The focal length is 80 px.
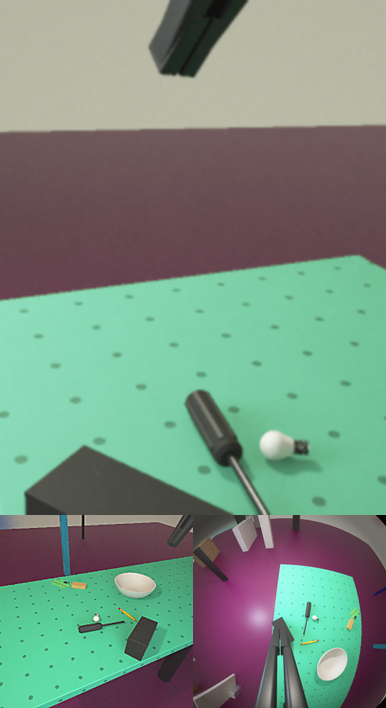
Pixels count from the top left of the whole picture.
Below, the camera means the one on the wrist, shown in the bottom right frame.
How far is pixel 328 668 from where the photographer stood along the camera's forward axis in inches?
13.68

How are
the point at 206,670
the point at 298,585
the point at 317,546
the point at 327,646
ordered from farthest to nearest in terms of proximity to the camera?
the point at 317,546 → the point at 206,670 → the point at 298,585 → the point at 327,646

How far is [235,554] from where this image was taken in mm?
1385

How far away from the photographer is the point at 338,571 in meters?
1.324

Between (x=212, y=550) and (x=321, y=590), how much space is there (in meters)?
2.823

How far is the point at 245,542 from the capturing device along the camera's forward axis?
1190mm

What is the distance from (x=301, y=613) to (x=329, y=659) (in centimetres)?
28.8

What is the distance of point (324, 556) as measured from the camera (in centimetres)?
141.0

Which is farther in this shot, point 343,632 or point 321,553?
point 321,553

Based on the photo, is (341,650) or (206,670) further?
(206,670)

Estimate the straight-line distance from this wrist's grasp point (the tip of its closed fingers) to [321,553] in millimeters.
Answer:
1956

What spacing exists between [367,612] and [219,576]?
278.3 centimetres

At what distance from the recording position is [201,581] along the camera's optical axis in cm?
119.8

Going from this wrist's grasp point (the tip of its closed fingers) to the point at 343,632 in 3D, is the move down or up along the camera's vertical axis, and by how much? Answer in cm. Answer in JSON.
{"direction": "down", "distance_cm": 8.9}

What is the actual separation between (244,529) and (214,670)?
278.1cm

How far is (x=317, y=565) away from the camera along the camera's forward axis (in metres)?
1.323

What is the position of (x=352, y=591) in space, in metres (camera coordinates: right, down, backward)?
(0.442, -0.137, -0.469)

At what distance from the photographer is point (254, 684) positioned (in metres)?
0.819

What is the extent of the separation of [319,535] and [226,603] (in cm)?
293.7

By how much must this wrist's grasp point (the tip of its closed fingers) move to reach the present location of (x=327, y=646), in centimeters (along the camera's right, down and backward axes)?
(21.1, 14.8, -27.6)

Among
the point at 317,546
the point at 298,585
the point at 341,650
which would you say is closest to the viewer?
the point at 341,650

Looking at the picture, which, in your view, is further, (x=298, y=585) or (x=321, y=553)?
(x=321, y=553)

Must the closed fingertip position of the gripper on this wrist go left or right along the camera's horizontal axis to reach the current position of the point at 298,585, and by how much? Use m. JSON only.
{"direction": "right", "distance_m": 0.063}

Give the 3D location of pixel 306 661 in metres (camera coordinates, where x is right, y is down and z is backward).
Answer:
(0.087, 0.244, -0.360)

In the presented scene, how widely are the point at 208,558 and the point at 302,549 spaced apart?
5.600 ft

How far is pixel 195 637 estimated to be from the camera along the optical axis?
0.880 metres

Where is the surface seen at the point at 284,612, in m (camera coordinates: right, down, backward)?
(-0.022, 0.004, -0.415)
